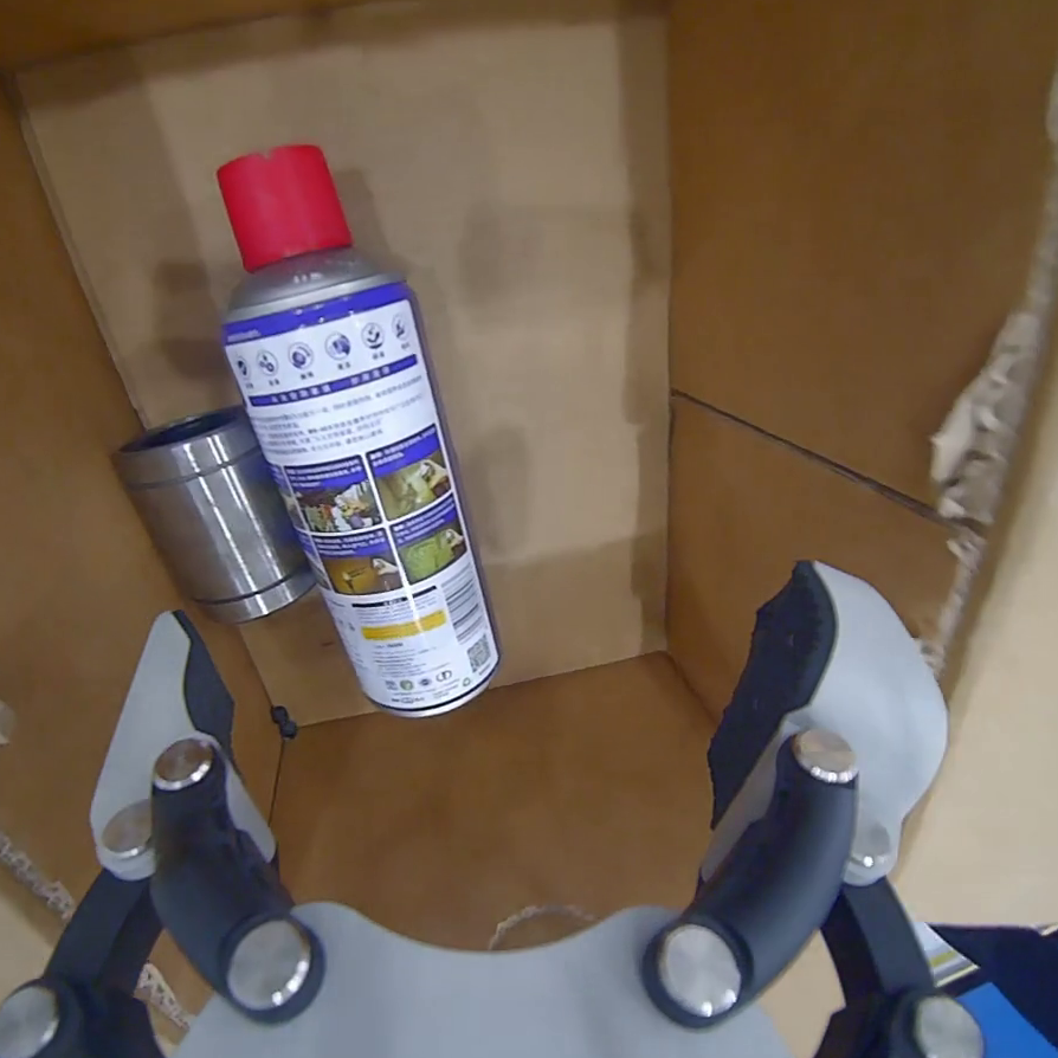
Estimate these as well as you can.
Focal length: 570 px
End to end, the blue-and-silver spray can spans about 19.3 cm.
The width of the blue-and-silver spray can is 5.9 cm.
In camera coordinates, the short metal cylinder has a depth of 19.3 cm.
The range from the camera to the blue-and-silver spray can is 17.6 cm.
